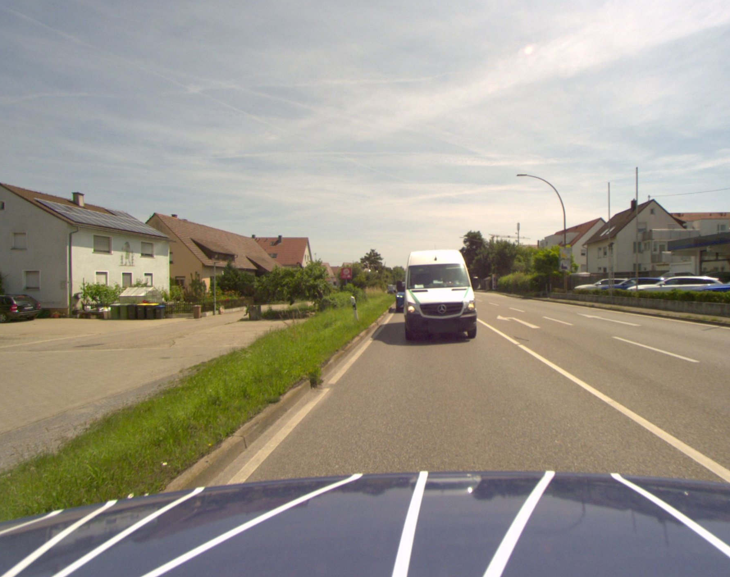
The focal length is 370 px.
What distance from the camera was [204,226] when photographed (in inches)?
2156

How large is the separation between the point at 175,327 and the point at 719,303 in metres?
26.4

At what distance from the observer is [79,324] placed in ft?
87.5

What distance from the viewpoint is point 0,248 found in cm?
3043

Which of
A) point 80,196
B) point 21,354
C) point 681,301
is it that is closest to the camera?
point 681,301

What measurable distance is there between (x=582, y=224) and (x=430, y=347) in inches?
2960

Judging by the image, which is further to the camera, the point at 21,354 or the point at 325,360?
the point at 21,354

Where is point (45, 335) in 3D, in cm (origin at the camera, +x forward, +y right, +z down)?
(2178, -1566, 234)

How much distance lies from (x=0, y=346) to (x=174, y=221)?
1299 inches

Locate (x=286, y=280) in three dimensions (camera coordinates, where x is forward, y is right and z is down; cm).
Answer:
(2500, -466, -54)

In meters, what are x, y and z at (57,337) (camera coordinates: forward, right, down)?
(20.71, -14.37, 2.35)

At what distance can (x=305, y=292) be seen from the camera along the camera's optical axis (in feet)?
80.5

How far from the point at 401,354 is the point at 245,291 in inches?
1510

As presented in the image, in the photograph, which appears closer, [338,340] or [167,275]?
[338,340]

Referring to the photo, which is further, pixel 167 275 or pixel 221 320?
pixel 167 275

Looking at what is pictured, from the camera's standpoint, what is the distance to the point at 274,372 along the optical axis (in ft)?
20.5

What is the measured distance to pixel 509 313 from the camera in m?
17.9

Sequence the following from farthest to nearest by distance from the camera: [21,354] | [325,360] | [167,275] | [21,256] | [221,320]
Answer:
[167,275] → [21,256] → [221,320] → [21,354] → [325,360]

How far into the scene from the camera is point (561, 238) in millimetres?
71975

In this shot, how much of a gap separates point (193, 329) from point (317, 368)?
17069 millimetres

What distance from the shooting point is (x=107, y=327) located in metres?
25.0

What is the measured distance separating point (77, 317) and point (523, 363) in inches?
1265

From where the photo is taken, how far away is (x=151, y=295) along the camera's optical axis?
3149cm
